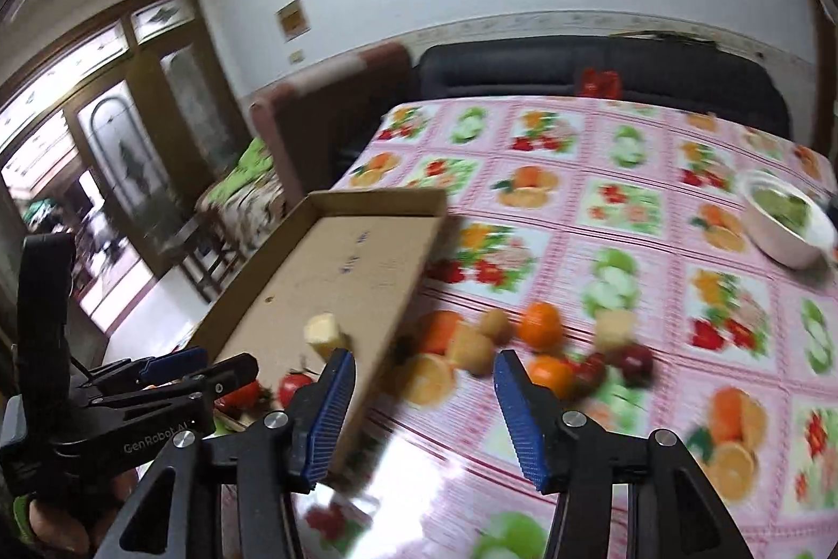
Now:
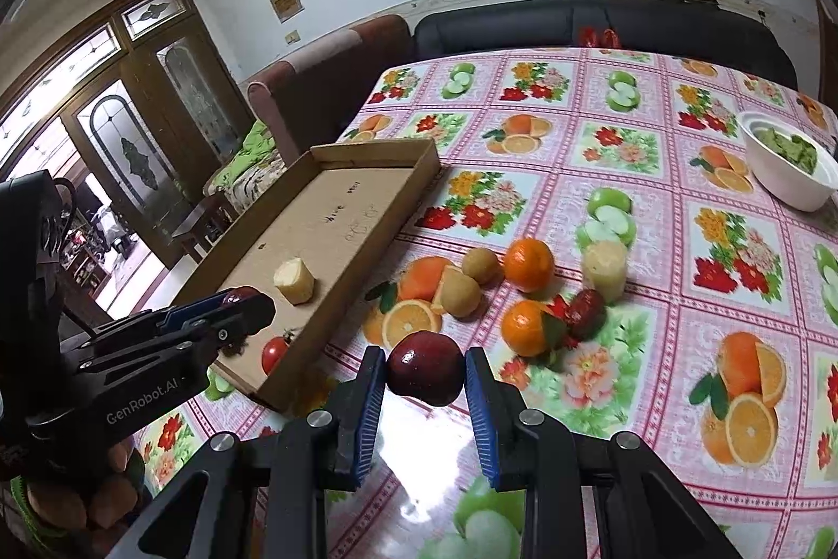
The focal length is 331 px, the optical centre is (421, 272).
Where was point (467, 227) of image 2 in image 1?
[478, 283]
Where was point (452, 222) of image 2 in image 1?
[463, 276]
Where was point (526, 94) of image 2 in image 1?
[535, 145]
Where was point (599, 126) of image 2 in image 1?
[606, 183]
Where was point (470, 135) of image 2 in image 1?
[479, 184]
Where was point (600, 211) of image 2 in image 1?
[605, 272]
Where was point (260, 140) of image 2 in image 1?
[257, 158]
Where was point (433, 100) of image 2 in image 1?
[443, 144]
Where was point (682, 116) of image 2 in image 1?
[684, 173]
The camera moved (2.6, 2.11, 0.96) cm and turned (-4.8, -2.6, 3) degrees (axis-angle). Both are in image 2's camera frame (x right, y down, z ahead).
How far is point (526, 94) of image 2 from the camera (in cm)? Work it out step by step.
In image 1: (535, 145)
Lens distortion: too large to triangulate
Depth: about 38.8 cm
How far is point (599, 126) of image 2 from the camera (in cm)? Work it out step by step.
In image 1: (606, 183)
Lens distortion: too large to triangulate
Depth: about 32.0 cm
